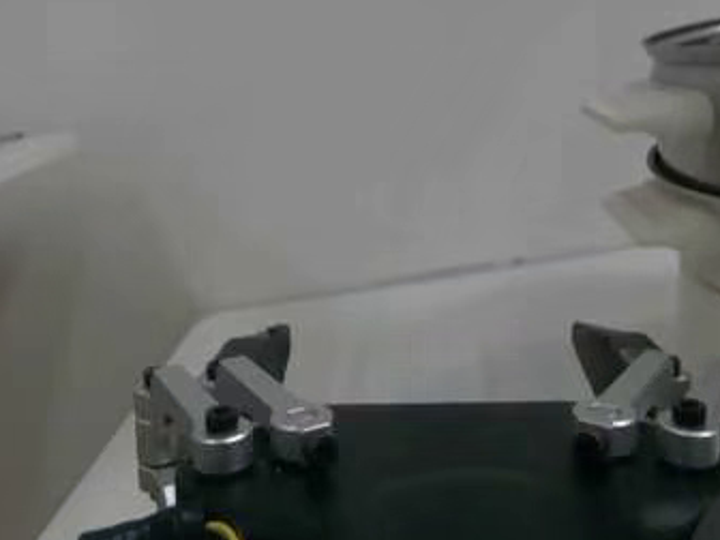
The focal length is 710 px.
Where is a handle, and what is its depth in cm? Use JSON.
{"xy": [663, 221], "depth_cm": 35.4}
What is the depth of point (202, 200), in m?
0.719
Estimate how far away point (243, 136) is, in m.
0.704
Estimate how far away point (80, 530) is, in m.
0.395
